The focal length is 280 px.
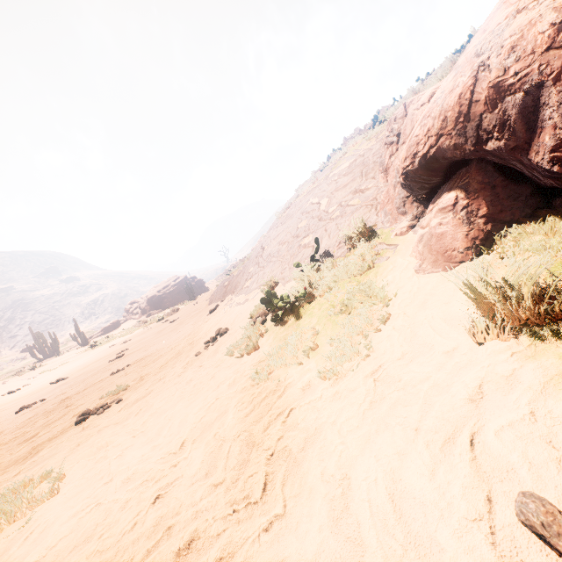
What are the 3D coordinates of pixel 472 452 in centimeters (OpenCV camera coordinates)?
(94, 84, 137)

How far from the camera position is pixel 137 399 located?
5.15 m

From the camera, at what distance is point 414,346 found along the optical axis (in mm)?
2314

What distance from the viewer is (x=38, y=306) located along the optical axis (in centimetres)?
7344

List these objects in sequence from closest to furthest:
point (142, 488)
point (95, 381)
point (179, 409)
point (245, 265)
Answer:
point (142, 488) → point (179, 409) → point (95, 381) → point (245, 265)

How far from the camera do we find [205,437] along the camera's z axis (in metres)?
2.85

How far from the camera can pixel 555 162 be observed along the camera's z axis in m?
2.04

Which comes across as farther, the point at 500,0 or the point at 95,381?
the point at 95,381

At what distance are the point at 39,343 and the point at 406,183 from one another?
5673cm

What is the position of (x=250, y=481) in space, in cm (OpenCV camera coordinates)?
(-21, 141, 197)

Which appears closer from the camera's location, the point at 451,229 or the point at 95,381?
the point at 451,229

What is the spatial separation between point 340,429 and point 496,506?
37.3 inches

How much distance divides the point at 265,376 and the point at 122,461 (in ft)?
6.11

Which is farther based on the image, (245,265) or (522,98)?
(245,265)

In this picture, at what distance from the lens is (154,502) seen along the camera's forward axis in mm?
2248

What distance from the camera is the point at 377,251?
433 cm

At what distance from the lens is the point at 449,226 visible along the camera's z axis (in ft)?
9.75

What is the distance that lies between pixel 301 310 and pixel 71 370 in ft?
50.9

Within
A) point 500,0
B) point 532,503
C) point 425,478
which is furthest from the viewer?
point 500,0

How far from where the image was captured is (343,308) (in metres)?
3.64

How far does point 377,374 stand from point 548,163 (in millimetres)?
2028

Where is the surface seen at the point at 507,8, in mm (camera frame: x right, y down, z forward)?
(1977, -2375, 2447)

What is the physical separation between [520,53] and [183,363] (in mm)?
6489
